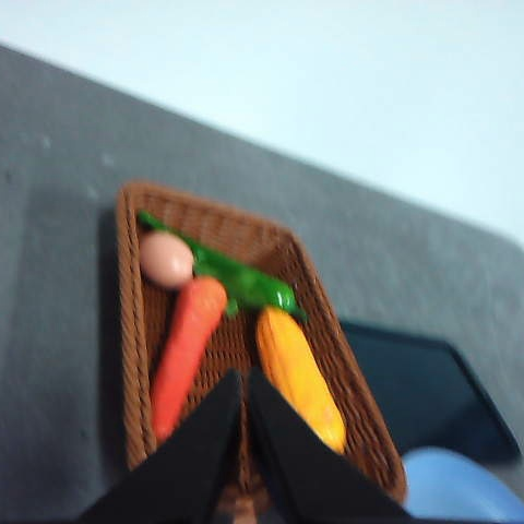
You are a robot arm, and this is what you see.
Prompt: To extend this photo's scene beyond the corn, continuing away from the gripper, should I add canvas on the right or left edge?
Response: right

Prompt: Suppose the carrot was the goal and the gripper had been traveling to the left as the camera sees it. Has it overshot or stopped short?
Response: stopped short

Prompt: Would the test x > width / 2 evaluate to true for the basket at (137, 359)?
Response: no

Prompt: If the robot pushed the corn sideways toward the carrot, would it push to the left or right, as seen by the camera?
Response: left

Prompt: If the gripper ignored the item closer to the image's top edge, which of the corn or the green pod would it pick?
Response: the corn

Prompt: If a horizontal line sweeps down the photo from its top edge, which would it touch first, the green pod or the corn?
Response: the green pod

